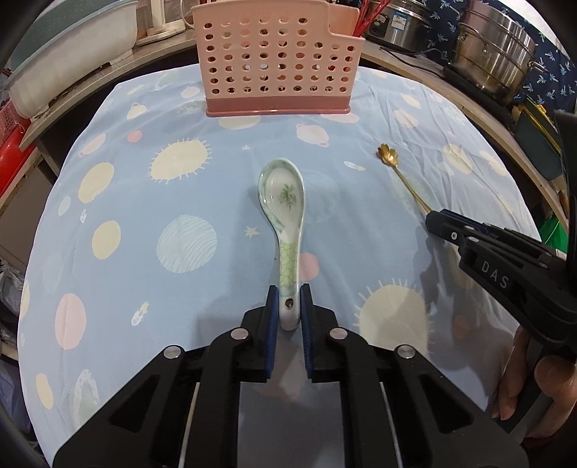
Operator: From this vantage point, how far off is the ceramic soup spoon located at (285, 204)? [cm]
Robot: Approx. 15.7 cm
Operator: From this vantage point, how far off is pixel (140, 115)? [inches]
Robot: Approx. 9.2 in
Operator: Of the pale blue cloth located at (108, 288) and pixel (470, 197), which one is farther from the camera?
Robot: Pixel (470, 197)
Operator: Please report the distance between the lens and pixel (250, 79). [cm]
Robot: Approx. 20.5 cm
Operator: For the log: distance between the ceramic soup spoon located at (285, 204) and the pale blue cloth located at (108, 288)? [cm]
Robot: Approx. 15.2 cm
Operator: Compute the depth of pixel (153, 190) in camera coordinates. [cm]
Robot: Approx. 17.1 cm
